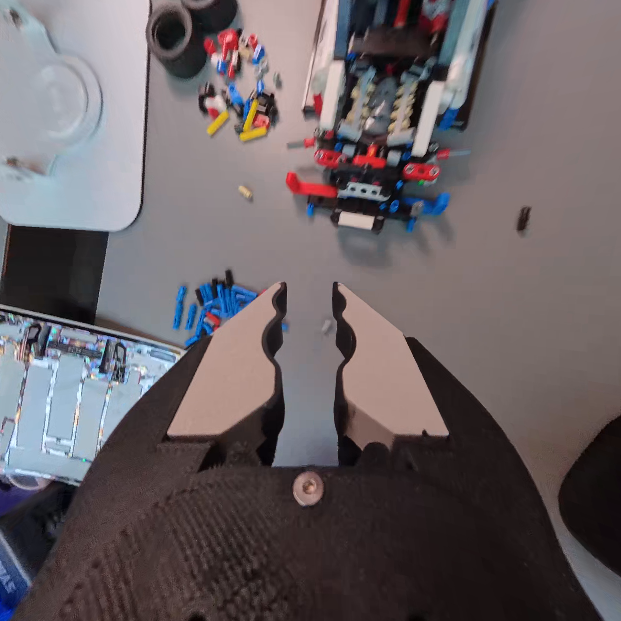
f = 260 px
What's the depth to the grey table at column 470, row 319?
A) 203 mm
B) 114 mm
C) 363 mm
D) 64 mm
A)
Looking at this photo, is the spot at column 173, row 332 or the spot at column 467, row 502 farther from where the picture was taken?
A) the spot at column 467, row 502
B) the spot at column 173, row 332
B)
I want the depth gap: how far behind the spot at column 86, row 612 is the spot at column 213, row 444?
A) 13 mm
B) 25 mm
B)
